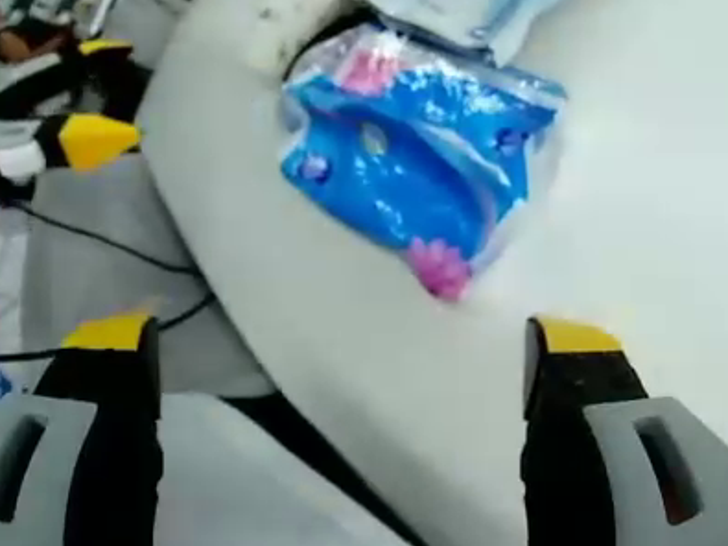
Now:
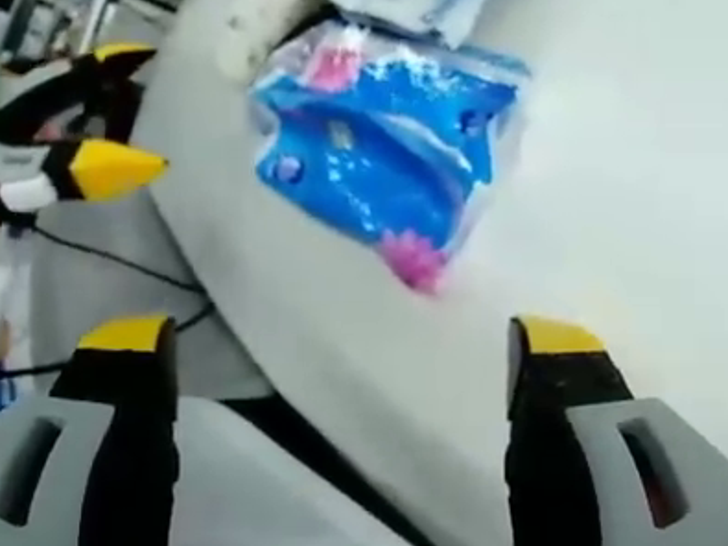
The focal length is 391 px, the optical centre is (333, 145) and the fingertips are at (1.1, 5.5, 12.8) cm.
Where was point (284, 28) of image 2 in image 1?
[316, 26]
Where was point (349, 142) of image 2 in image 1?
[382, 148]
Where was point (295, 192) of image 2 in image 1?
[320, 192]
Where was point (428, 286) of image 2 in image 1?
[453, 297]
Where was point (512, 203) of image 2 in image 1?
[547, 221]
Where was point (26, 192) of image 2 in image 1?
[19, 159]
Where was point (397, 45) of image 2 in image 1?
[436, 56]
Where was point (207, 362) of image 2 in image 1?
[204, 356]
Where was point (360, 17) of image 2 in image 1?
[401, 24]
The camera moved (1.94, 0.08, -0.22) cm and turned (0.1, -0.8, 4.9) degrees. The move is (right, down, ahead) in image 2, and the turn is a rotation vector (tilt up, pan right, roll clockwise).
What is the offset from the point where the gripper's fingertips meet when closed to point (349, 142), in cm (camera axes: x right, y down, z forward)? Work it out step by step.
Match in image 1: (382, 148)
Lens distortion: small
Without the rotation = (382, 148) rotated by (-0.1, 0.8, -4.9) degrees = (388, 144)
Shift in x = 388 - 349 = 39 px
Pixels from centre = 388 - 333 = 55 px
Depth = (focal length * move right - pixels from centre * move ahead) / shift = (391 * 1.94 - 55 * (-0.22)) / 39 = (758.54 - (-12.1)) / 39 = 770.64 / 39 = 19.8 cm
Right of the camera = (x - centre x) * depth / focal length = (349 - 333) * 19.8 / 391 = 0.8 cm
Down from the camera = (y - centre y) * depth / focal length = (142 - 145) * 19.8 / 391 = -0.2 cm
From the fingertips = (right, down, depth) - fingertips = (0.8, -0.2, 19.8) - (1.1, 5.5, 12.8) = (-0.3, -5.7, 7.0) cm
Would closing now pinch that exact spot? no
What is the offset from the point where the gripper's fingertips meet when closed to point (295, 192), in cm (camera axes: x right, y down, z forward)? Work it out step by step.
Match in image 1: (320, 192)
Lens distortion: small
Without the rotation = (320, 192) rotated by (-0.1, 0.8, -4.9) degrees = (330, 193)
Shift in x = 330 - 295 = 35 px
Pixels from centre = 330 - 333 = -3 px
Depth = (focal length * move right - pixels from centre * move ahead) / shift = (391 * 1.94 - (-3) * (-0.22)) / 35 = (758.54 - 0.66) / 35 = 757.88 / 35 = 21.7 cm
Right of the camera = (x - centre x) * depth / focal length = (295 - 333) * 21.7 / 391 = -2.1 cm
Down from the camera = (y - centre y) * depth / focal length = (192 - 145) * 21.7 / 391 = 2.6 cm
From the fingertips = (right, down, depth) - fingertips = (-2.1, 2.6, 21.7) - (1.1, 5.5, 12.8) = (-3.2, -2.9, 8.9) cm
Would closing now pinch that exact spot? no
